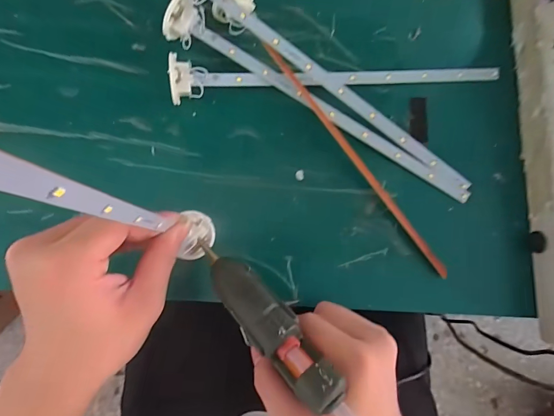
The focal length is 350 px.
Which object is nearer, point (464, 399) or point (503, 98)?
point (503, 98)

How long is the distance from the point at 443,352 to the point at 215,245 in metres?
0.98

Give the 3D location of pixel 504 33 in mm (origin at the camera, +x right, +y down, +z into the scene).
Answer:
(217, -166, 338)

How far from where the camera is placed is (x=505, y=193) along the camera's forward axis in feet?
1.02

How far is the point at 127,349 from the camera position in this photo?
0.20 meters

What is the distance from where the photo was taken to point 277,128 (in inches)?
12.11

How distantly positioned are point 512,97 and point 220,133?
0.27m

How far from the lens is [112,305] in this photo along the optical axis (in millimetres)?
194

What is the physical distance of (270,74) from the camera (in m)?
0.30

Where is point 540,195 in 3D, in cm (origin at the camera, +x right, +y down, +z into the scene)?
(21.7, -1.0, 29.3)

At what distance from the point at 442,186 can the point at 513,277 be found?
9.9cm

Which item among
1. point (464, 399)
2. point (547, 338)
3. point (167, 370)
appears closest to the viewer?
point (547, 338)

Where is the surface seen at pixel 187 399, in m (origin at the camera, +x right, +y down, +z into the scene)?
(-0.093, 0.200, 0.371)

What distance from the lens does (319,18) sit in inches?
12.92

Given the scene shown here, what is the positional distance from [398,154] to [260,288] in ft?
0.56

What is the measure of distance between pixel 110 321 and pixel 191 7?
24.9 cm

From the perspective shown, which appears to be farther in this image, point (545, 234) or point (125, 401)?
point (125, 401)

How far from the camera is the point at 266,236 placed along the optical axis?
0.970 ft

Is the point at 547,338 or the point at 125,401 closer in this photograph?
the point at 547,338

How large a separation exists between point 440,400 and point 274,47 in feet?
3.53

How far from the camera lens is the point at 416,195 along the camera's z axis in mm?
320

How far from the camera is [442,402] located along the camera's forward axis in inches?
39.09

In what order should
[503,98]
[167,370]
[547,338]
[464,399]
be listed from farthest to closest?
[464,399] > [167,370] > [503,98] > [547,338]
